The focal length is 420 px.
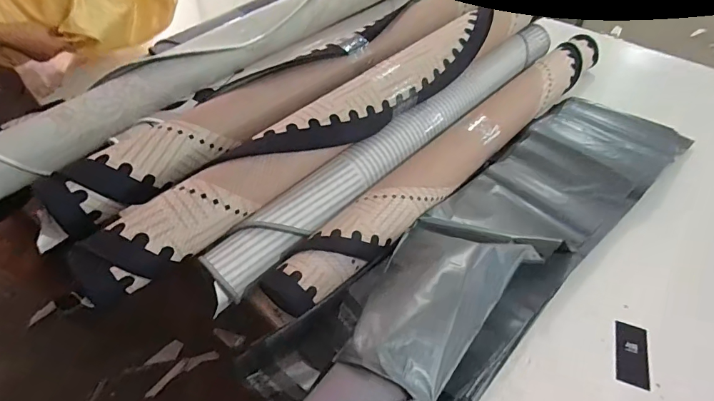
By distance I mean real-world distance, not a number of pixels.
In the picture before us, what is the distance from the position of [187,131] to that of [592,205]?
687 mm

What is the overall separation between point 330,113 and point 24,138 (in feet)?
1.74

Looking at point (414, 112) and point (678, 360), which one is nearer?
point (678, 360)

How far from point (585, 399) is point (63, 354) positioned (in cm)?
164.3

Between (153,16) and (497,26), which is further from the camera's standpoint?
(153,16)

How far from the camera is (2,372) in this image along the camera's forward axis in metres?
1.44

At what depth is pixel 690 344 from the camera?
0.58 m

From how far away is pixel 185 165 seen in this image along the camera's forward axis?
0.69 m

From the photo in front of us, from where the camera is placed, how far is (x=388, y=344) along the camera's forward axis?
0.42 metres

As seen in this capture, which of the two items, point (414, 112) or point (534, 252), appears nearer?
point (534, 252)

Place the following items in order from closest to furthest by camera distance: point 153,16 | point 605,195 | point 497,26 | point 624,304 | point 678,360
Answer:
1. point 678,360
2. point 624,304
3. point 605,195
4. point 497,26
5. point 153,16

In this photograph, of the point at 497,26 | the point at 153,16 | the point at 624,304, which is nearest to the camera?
the point at 624,304

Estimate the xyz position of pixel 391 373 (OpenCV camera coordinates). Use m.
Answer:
(0.034, 0.168, 0.410)

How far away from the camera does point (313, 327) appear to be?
0.57 meters

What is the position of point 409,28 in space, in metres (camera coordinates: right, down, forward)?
(0.115, -0.379, 0.925)

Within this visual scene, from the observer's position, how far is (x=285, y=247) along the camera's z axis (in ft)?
2.06

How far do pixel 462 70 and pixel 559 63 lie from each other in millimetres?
246

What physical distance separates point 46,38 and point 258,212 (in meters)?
0.83

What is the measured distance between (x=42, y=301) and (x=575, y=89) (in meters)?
1.91

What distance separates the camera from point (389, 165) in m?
0.73

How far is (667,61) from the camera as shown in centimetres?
116.9

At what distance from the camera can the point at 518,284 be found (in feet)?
1.88

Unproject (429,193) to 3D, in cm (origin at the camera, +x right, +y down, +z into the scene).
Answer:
(12.0, -1.2, 69.6)
